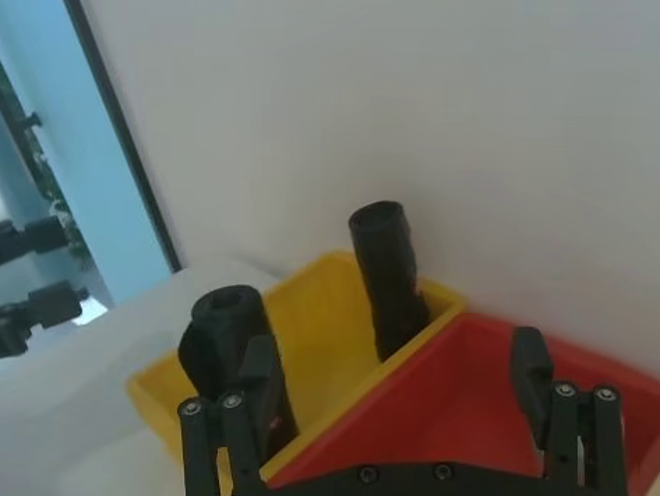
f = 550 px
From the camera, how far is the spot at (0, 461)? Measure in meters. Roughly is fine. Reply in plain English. About 0.51 metres.
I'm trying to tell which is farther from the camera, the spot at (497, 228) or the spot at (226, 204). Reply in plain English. The spot at (226, 204) lies farther out.
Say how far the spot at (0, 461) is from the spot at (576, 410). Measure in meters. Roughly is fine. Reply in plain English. That's roughly 0.54 metres.
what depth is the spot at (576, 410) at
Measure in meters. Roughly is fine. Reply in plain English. It's roughly 0.14 metres from the lens.
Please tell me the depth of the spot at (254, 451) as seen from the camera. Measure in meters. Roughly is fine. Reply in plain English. I'd estimate 0.14 metres.
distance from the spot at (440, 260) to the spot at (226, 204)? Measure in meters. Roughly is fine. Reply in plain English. Looks like 0.34 metres.
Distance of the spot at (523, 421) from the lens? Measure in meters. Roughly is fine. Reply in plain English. I'd say 0.41 metres.
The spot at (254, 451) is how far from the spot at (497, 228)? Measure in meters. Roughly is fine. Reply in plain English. Approximately 0.31 metres.
